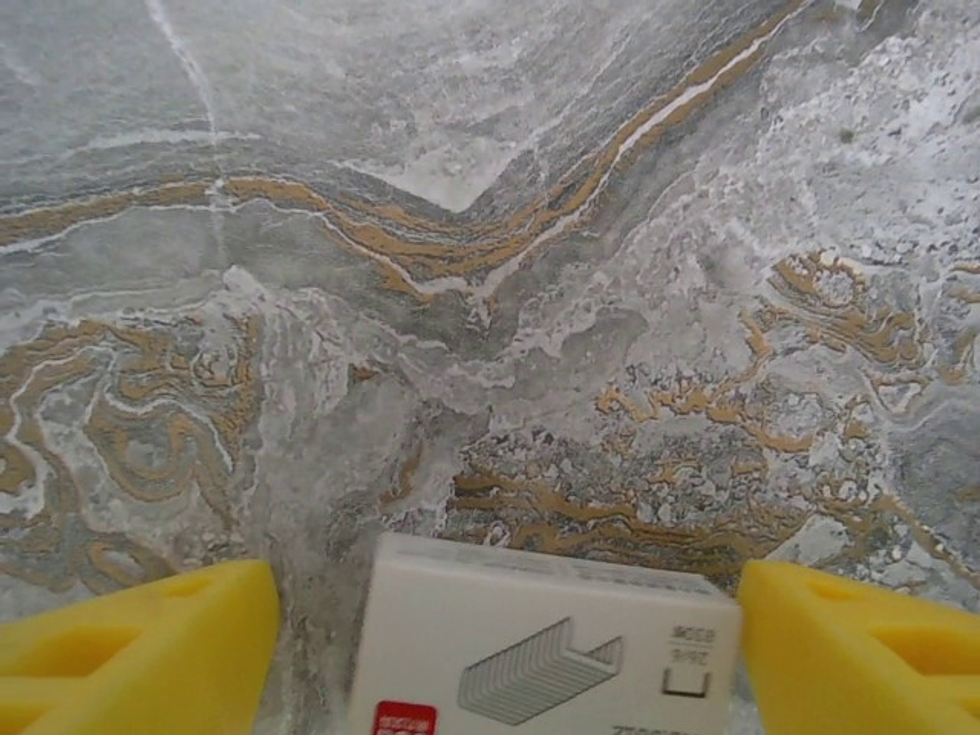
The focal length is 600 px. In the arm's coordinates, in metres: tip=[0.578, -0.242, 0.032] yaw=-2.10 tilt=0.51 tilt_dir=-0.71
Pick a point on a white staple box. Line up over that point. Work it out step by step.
White staple box: pixel (544, 645)
Where the gripper would land: (505, 594)
Gap right in the image ≈ 0.004 m
Gap up in the image ≈ -0.005 m
Image right, in the arm's axes = (cos(yaw), sin(yaw)) = (cos(-2.10), sin(-2.10)) = (-0.505, -0.863)
Image up, in the arm's axes = (-sin(yaw), cos(yaw)) = (0.863, -0.505)
Move = gap right × image right + gap up × image up = 0.004 × (-0.505, -0.863) + (-0.005) × (0.863, -0.505) = (-0.006, -0.001) m
Goal = tip + move = (0.578, -0.242) + (-0.006, -0.001) = (0.572, -0.243) m
Length of the move = √((-0.006)² + (-0.001)²) = 0.006 m
Lined up before the move (within 0.02 m)? 0.006 < 0.02, so yes
